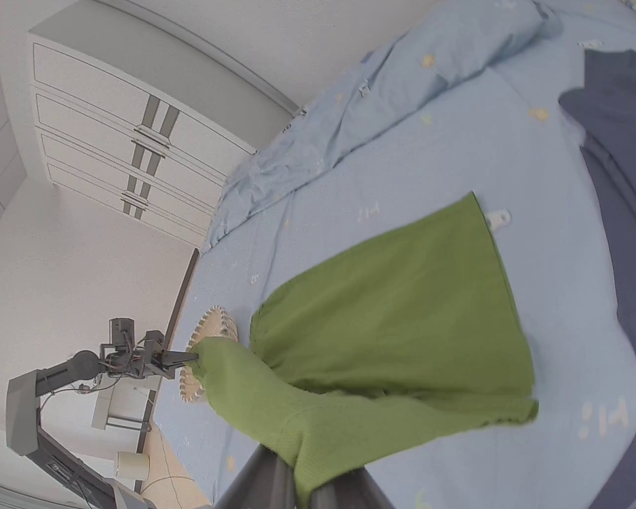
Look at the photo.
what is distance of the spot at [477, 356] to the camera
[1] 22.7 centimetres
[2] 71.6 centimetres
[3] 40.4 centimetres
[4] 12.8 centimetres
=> 1
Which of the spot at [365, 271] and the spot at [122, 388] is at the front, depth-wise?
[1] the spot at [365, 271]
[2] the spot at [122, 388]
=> 1
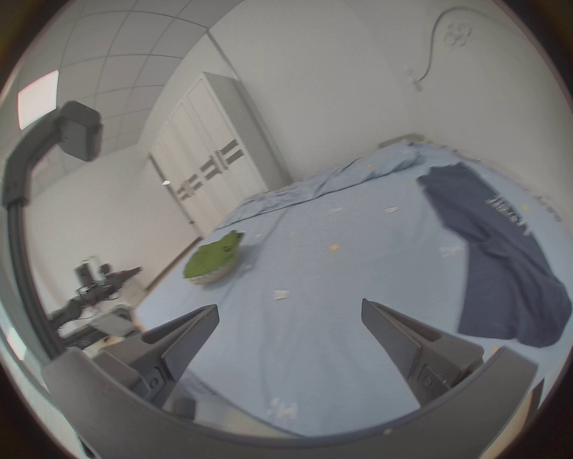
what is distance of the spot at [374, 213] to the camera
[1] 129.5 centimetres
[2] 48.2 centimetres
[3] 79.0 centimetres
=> 2
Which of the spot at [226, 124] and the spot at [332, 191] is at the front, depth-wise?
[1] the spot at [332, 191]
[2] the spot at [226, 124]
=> 1
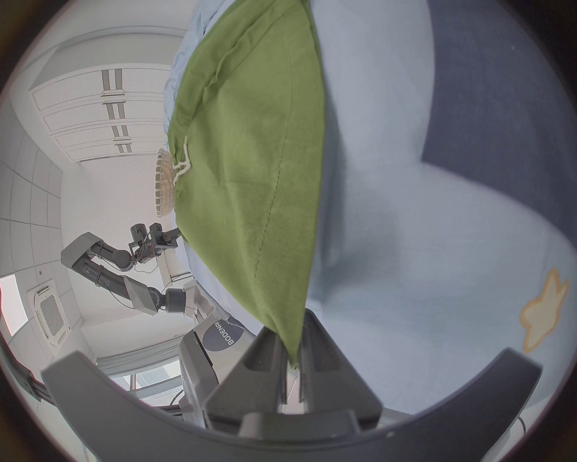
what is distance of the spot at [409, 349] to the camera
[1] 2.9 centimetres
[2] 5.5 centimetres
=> 2
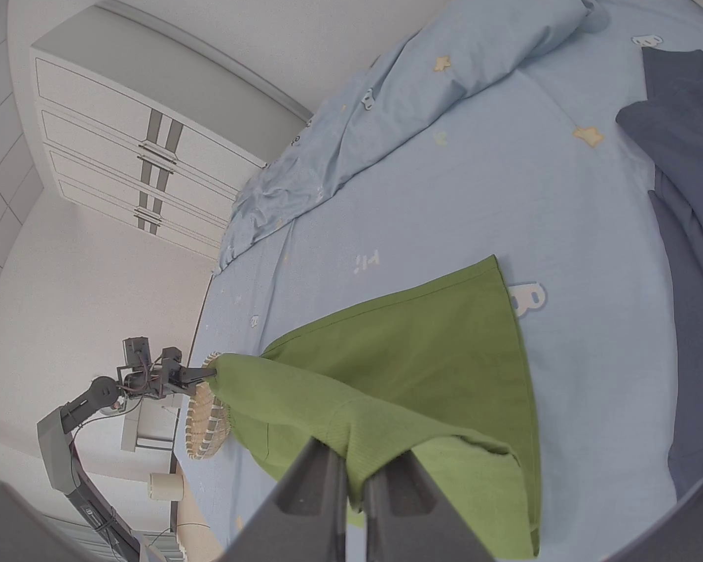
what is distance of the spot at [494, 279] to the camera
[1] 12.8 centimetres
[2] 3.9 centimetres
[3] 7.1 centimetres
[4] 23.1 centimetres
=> 4
